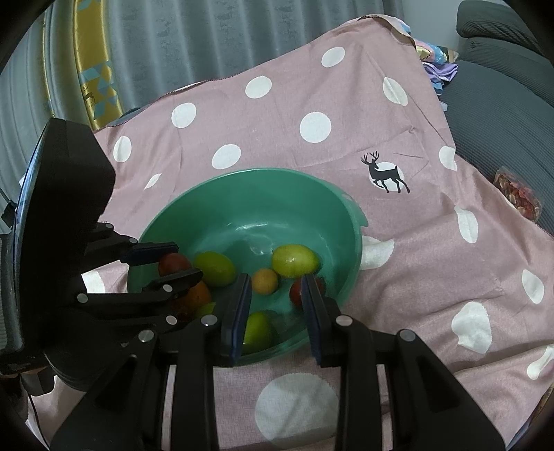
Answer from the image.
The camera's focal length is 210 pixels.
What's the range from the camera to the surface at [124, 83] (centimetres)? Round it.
59 cm.
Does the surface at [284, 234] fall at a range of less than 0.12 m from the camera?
No.
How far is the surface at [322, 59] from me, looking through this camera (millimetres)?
378 mm.
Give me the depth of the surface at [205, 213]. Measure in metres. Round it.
0.25 m.
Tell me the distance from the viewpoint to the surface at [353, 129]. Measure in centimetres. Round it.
37 cm.
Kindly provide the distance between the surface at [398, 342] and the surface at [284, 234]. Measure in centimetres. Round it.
20 cm.
